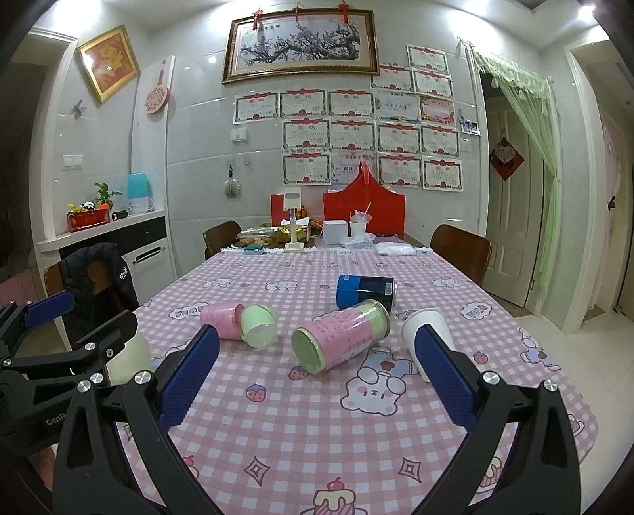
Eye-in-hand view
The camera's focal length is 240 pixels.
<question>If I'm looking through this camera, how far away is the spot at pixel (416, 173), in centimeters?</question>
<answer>130.1 centimeters</answer>
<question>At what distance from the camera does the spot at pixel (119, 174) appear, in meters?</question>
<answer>1.224 meters</answer>
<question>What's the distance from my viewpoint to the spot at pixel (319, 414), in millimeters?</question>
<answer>236 millimeters</answer>
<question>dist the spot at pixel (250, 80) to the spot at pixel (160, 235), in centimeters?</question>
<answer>115.9 centimeters</answer>
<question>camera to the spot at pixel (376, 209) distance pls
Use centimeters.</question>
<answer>117.6 centimeters</answer>
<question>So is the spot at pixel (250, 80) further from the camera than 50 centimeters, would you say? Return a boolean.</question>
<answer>True</answer>
